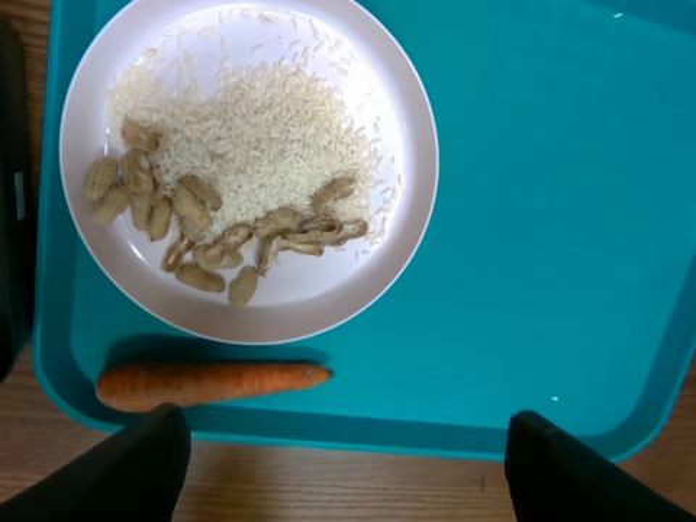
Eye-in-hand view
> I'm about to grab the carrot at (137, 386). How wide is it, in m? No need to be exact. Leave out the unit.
0.02
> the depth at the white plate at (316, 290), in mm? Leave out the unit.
275
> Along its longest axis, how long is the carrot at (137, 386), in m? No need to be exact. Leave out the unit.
0.12
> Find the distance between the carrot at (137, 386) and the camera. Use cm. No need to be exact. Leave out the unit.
25
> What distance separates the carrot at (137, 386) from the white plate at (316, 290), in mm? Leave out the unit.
110
